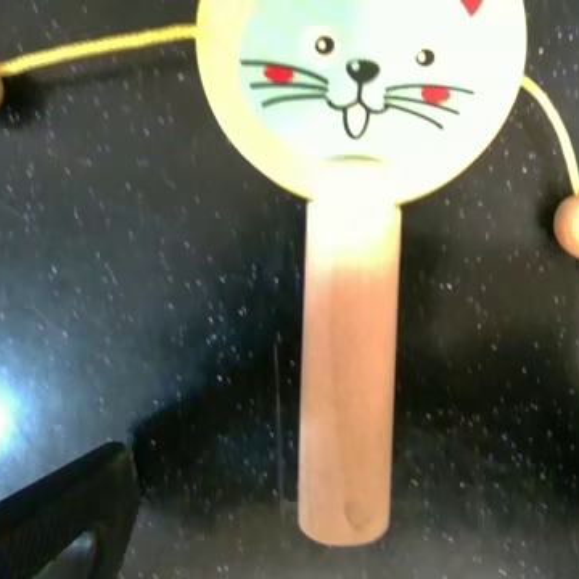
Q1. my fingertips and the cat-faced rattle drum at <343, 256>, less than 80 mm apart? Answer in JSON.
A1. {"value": true}

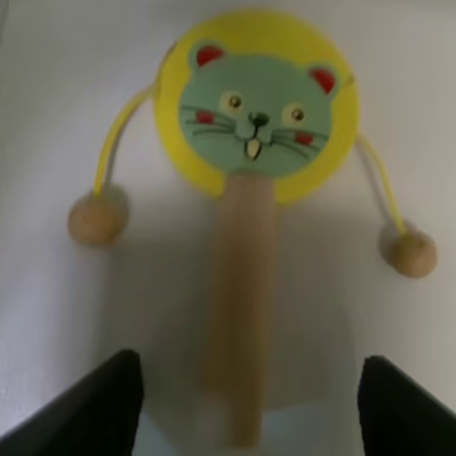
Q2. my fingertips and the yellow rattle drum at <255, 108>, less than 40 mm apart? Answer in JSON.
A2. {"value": false}

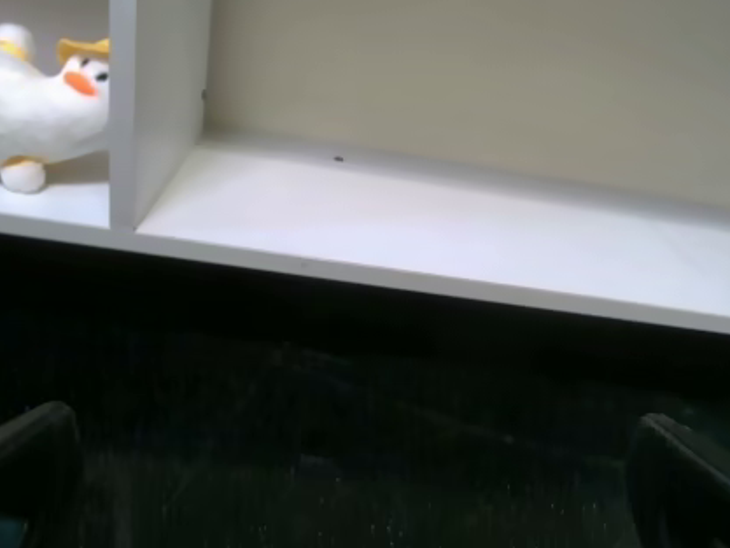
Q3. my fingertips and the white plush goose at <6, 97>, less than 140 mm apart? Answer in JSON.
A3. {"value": false}

